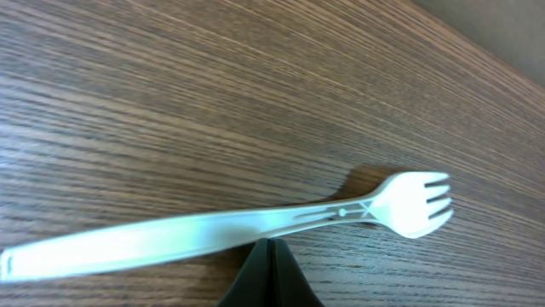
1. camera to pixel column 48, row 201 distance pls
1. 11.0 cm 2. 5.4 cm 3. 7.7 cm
3. 7.7 cm
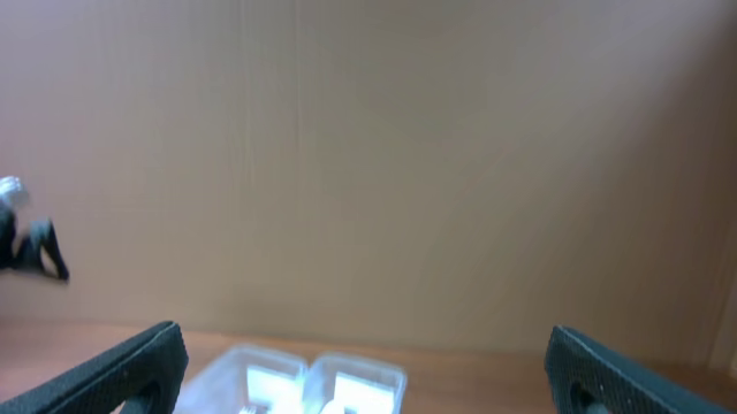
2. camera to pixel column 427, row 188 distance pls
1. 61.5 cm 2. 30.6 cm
1. 61.5 cm
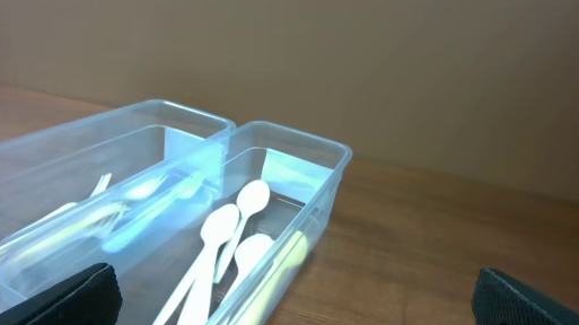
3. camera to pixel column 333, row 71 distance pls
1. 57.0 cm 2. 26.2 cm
1. 57.0 cm
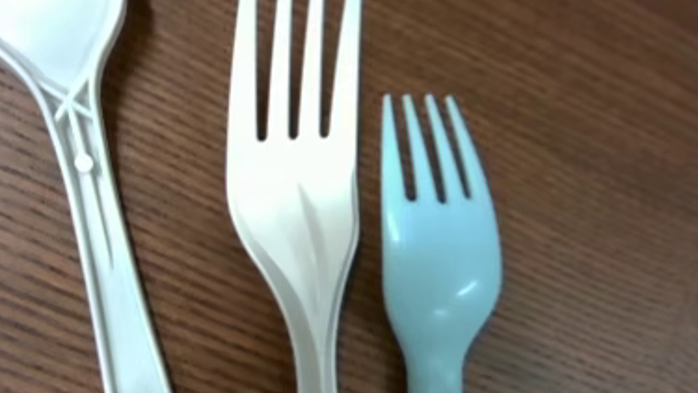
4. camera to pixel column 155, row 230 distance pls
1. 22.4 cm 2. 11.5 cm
2. 11.5 cm
